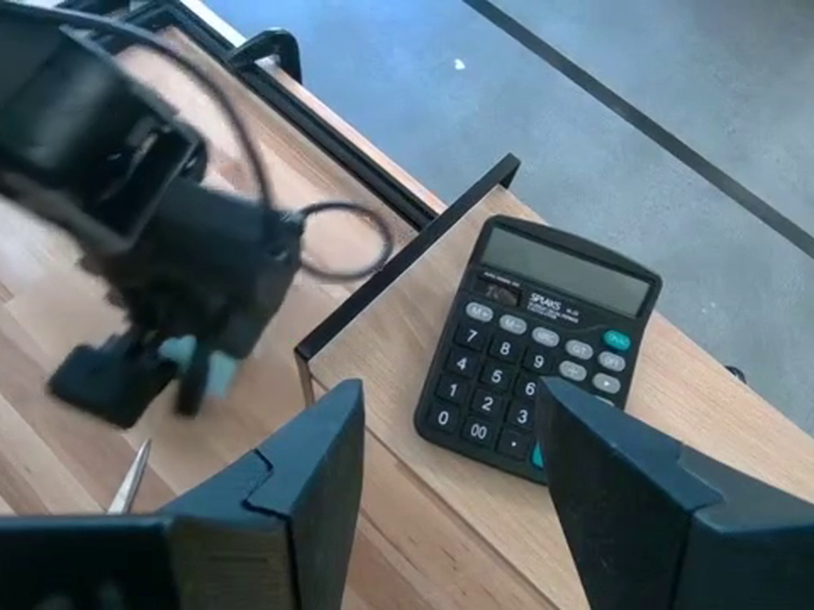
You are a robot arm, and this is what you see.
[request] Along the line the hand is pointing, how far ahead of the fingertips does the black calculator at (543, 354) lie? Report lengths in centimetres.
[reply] Around 20.8 cm.
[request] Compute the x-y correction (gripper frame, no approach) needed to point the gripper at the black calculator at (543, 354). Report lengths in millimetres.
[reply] 72 mm to the right / 89 mm down.
